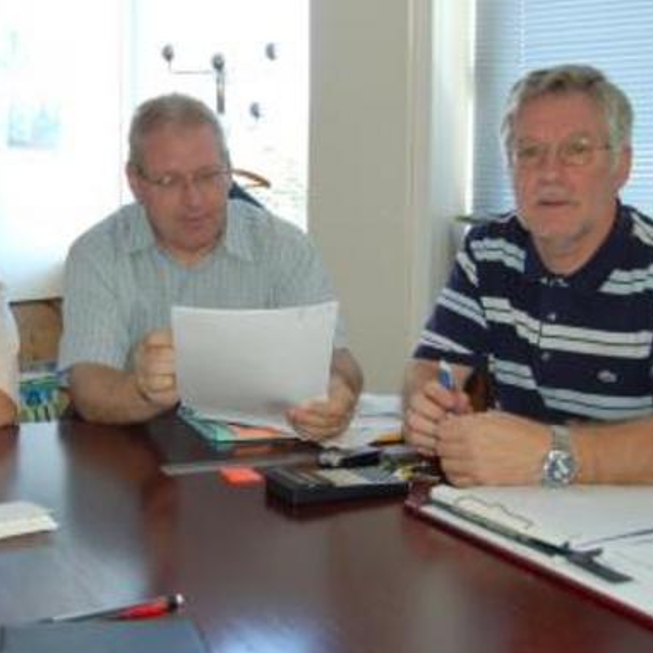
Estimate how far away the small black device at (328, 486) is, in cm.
125.2
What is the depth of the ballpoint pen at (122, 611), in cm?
88.5
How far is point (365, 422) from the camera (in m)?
1.669
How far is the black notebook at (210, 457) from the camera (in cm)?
148.8
